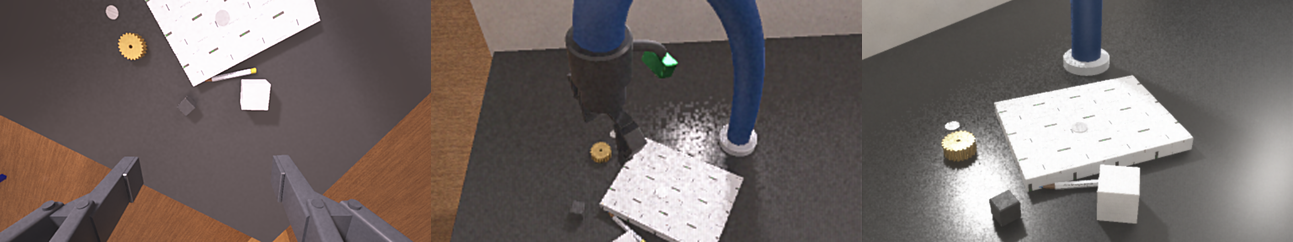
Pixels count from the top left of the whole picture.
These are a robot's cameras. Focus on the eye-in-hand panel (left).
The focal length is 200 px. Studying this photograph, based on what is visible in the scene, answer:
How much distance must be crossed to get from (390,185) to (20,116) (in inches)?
87.03

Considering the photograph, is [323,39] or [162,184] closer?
[323,39]

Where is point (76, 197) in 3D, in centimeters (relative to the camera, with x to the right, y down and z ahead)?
(-126.0, 69.2, 179.9)

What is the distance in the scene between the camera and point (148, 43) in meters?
0.388

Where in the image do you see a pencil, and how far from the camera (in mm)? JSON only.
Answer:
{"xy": [232, 74], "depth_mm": 393}

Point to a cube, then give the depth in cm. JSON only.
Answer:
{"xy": [186, 105], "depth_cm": 40.2}

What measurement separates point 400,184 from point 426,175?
0.607 feet

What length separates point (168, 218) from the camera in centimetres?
183.7

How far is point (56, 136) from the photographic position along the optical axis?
478 millimetres

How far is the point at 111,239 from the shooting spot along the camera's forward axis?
1985mm

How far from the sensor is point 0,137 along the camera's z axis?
1.601m

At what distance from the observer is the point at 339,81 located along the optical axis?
1.297 ft

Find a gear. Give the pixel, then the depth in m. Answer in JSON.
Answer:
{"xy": [132, 45], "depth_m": 0.387}

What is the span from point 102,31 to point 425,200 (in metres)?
2.419

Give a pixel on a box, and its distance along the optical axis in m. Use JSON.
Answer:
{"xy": [231, 39], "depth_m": 0.356}

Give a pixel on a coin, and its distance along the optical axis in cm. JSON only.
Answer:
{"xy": [222, 17], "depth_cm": 34.2}

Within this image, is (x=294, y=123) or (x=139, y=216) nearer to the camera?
(x=294, y=123)

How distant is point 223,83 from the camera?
16.11 inches

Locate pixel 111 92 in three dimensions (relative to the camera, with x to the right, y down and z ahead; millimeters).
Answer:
(-223, -62, 429)

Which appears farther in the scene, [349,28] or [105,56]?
[105,56]

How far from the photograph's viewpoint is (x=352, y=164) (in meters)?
0.463

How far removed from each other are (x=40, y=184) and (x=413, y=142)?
9.919ft

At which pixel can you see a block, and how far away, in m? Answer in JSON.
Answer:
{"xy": [254, 94], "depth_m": 0.365}
